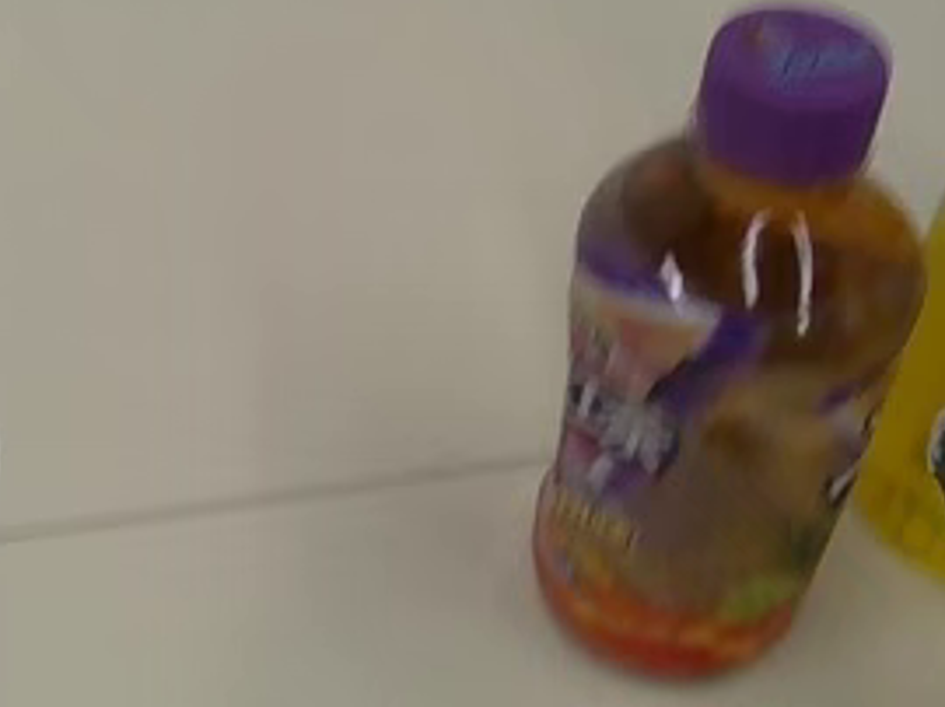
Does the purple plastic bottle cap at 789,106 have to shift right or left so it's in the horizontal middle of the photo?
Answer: Left.
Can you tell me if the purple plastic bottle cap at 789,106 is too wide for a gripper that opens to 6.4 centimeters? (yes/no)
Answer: No.
